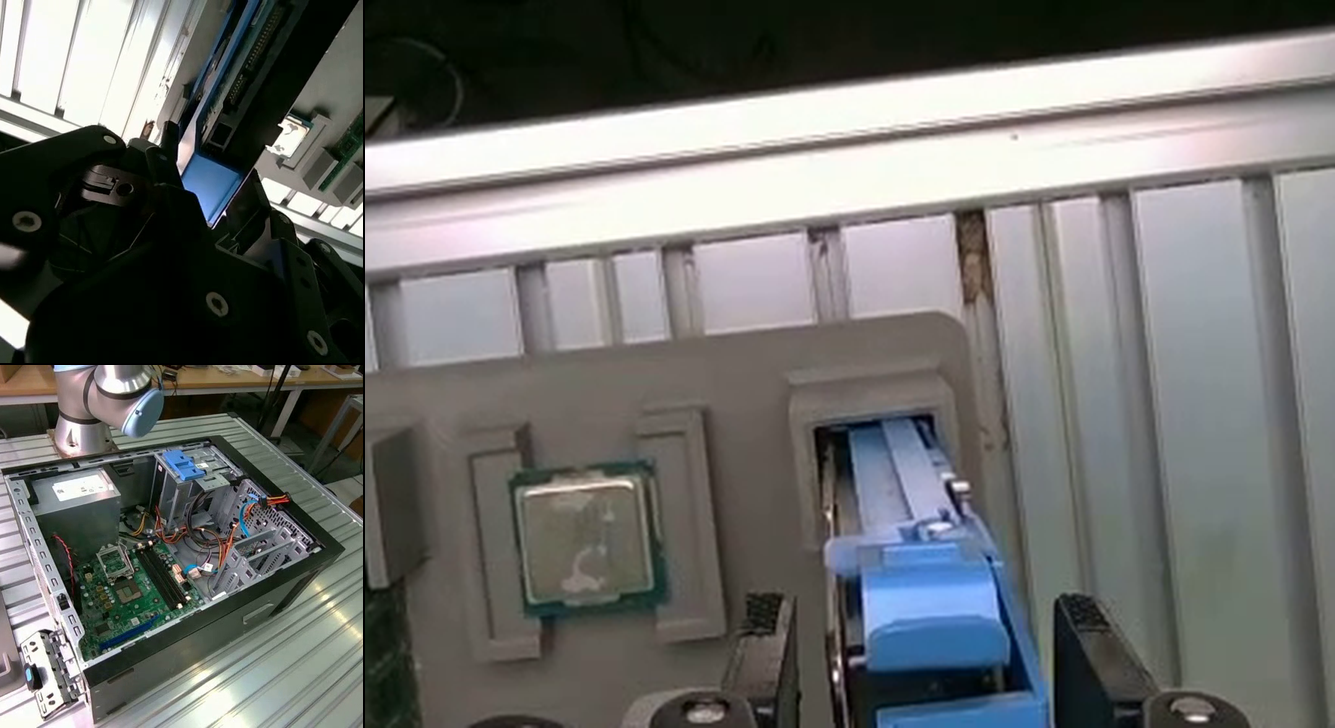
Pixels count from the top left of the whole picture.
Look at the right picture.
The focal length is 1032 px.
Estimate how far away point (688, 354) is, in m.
0.270
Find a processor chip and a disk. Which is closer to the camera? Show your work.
Processor chip: at (584, 536), depth ≈ 25.7 cm
Disk: at (893, 497), depth ≈ 17.9 cm
Depths: 17.9 < 25.7
Closer: disk
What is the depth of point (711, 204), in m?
0.278
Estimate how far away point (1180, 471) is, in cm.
28.3
